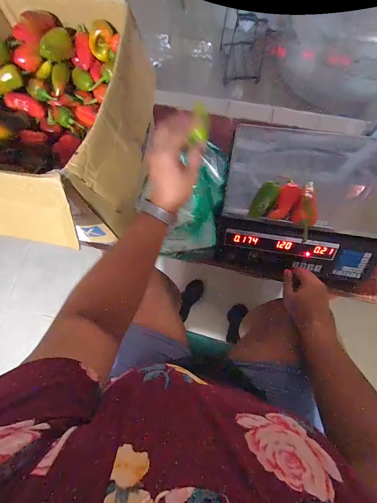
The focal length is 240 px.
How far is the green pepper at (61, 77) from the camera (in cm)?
48.5
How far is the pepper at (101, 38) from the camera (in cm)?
46.3
